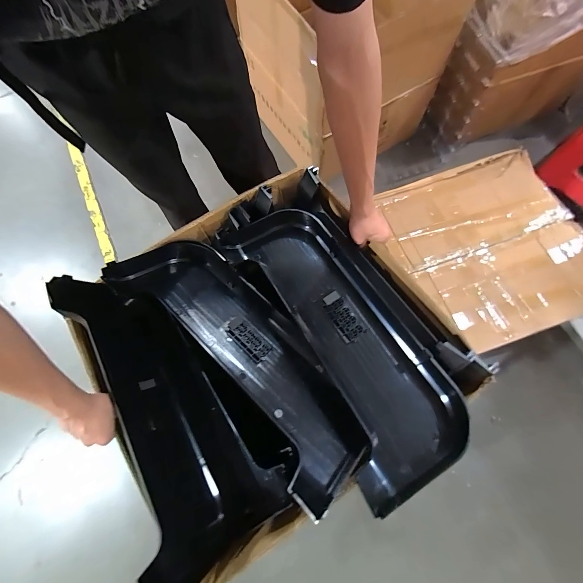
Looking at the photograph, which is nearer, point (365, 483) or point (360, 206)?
point (365, 483)

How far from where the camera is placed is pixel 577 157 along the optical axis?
1074 millimetres

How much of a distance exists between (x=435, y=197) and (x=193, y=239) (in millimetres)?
760

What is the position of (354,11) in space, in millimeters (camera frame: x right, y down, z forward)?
(59, -263, 274)

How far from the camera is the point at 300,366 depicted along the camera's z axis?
0.52 metres

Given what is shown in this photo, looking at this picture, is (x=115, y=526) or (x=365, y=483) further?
(x=115, y=526)

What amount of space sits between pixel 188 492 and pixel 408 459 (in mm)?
359

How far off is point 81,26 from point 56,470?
1.30m

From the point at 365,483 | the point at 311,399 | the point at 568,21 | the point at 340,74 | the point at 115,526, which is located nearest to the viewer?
the point at 340,74

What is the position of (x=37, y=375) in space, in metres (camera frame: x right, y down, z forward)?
(-0.296, 0.098, 0.340)

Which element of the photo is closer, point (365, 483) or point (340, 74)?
point (340, 74)

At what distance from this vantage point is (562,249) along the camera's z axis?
0.84 meters

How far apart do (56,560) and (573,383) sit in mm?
1704

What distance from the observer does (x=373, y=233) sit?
540mm

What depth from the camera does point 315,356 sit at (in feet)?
1.70

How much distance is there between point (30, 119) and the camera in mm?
1281

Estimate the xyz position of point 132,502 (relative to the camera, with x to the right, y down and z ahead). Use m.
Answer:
(-0.607, 0.805, 1.113)

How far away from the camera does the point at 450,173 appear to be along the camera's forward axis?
0.94 metres

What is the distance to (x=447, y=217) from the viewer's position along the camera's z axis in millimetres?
925

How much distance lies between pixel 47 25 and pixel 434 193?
0.96 metres

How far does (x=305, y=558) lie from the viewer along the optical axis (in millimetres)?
813

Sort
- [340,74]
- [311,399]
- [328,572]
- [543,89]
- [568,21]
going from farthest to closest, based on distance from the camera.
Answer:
[543,89]
[568,21]
[328,572]
[311,399]
[340,74]

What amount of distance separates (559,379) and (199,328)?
1.13 meters
